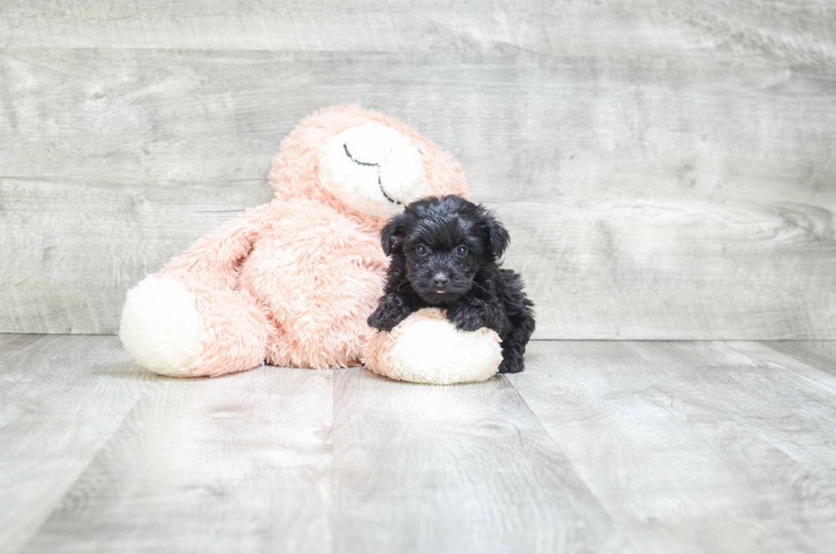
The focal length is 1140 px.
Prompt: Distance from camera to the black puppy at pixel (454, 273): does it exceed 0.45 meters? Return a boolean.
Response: True

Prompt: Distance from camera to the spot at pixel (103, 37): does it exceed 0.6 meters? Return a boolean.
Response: True

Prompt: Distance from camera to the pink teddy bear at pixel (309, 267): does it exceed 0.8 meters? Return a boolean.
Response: True

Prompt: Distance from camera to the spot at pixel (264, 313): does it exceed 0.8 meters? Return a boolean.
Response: True

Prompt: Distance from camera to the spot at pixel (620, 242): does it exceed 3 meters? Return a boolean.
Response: False

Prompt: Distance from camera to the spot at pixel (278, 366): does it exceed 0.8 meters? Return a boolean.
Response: True

